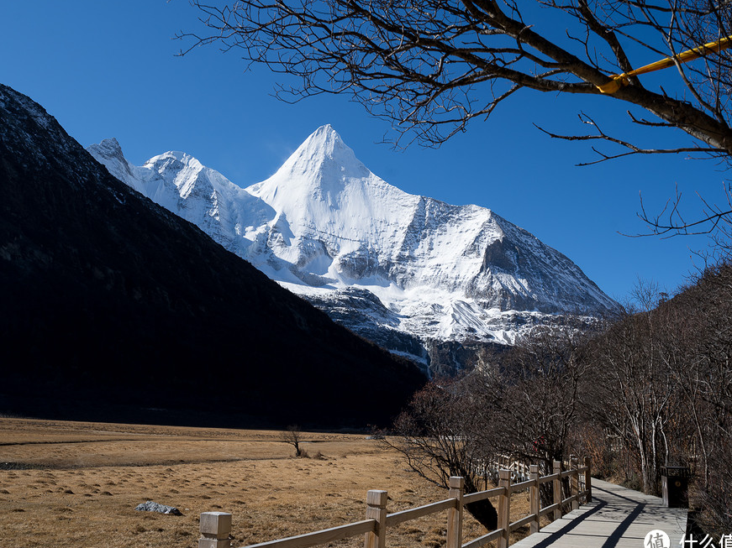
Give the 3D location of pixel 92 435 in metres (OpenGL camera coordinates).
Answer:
(-23.03, -13.55, -51.35)

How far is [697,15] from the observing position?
439cm

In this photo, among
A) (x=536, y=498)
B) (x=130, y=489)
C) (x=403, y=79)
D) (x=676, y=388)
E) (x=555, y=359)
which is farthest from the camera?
(x=555, y=359)

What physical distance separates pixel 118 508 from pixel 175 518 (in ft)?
8.96

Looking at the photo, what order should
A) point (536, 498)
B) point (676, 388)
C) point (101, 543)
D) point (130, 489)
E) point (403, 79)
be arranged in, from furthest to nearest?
point (130, 489)
point (676, 388)
point (101, 543)
point (536, 498)
point (403, 79)

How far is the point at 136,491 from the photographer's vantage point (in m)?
25.0

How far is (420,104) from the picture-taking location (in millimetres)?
4906

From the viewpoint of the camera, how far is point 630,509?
14297mm

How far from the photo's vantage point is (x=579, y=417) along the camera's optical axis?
29.1m

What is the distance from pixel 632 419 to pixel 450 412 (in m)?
6.79

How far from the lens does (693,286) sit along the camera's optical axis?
26659mm

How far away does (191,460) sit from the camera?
40.5 meters

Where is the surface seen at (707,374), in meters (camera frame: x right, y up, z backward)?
(9.68, -2.86, -18.30)

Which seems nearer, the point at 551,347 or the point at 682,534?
the point at 682,534

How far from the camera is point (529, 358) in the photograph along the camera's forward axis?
30830 millimetres

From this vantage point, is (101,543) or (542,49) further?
(101,543)

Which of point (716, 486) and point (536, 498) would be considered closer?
point (536, 498)

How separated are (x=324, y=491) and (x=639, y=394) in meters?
14.2

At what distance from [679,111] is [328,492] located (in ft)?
89.3

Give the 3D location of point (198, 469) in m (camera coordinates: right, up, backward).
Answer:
(-9.56, -11.16, -35.23)

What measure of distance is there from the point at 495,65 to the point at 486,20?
325 millimetres

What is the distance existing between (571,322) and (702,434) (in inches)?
984

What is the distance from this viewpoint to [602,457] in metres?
29.6
